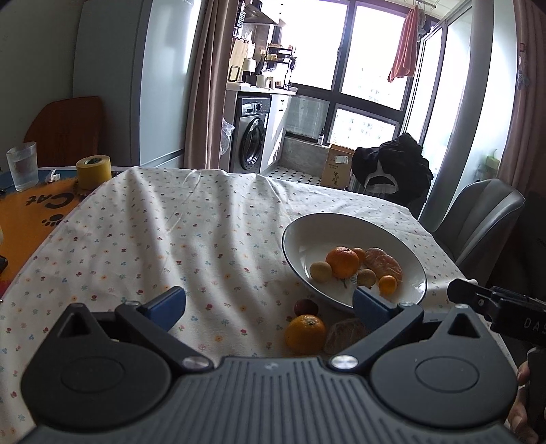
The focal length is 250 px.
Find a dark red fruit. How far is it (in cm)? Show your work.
Location: (304, 306)
Edge pixels: (293, 307), (318, 306)
Size in pixels = √((318 - 293)² + (307 - 306)²) = 25 px
True size ≈ 2.6 cm
Depth = focal length · true size / size in pixels = 250 · 2.6 / 25 = 26.0 cm
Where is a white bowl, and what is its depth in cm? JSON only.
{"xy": [307, 239], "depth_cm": 36.3}
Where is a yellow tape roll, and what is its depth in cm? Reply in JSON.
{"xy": [94, 170], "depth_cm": 41.1}
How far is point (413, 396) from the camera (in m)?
0.042
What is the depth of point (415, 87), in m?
1.985
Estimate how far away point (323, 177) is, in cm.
258.1
